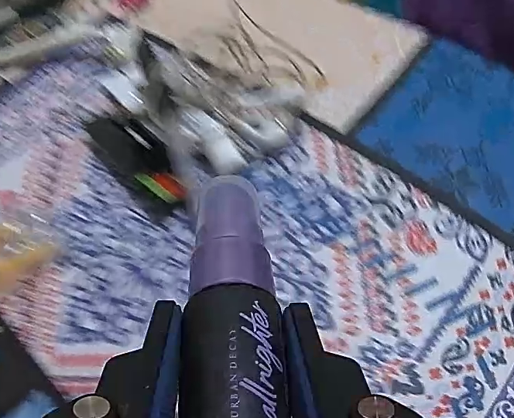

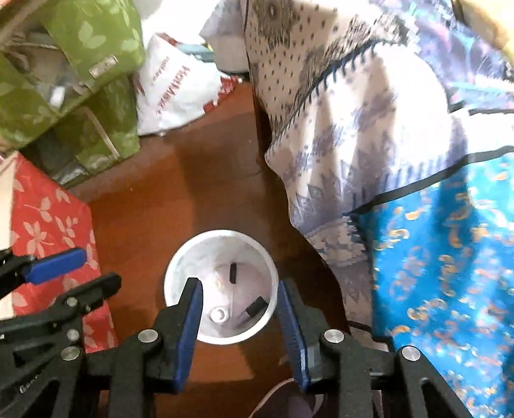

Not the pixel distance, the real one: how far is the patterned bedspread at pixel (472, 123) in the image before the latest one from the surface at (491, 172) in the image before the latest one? ~3.1 centimeters
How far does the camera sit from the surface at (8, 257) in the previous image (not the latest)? ~20.1 centimeters
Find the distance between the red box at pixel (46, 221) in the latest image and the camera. ~43.4 centimeters
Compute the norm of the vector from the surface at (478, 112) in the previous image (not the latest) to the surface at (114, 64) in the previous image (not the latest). ~21.0 centimeters
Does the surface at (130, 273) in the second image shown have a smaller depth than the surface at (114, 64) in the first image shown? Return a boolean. false
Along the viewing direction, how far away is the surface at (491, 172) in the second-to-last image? ~21.0 centimeters
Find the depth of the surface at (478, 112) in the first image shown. ~23.0 centimeters
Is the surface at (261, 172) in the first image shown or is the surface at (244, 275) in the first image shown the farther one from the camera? the surface at (261, 172) in the first image shown
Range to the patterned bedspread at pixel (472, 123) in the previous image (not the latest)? ~22.7 centimeters
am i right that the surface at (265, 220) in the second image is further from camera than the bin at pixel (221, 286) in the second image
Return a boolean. true
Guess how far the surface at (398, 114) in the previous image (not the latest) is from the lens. ~23.2 centimeters
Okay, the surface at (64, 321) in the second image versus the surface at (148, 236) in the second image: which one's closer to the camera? the surface at (64, 321) in the second image
